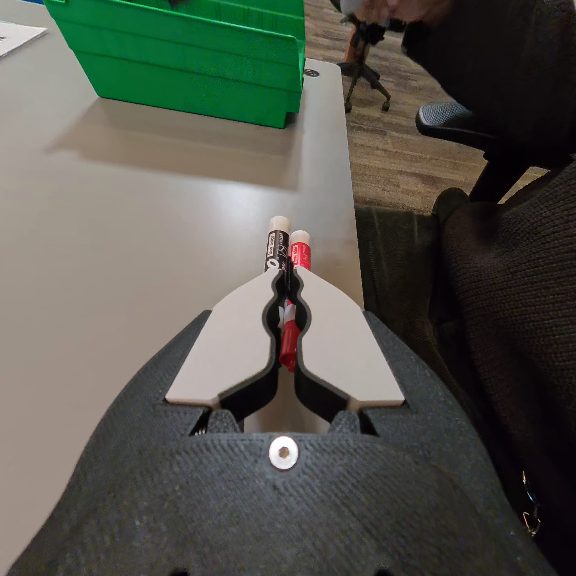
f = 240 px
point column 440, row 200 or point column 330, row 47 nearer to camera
Point column 440, row 200
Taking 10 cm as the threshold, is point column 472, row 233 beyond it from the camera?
Yes
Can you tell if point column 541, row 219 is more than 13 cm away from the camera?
Yes
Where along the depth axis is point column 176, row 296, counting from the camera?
20.5 cm
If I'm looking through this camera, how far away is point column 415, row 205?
147.0 cm
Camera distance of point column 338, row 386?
6.7 cm
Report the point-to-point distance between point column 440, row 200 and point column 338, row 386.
40.7 cm
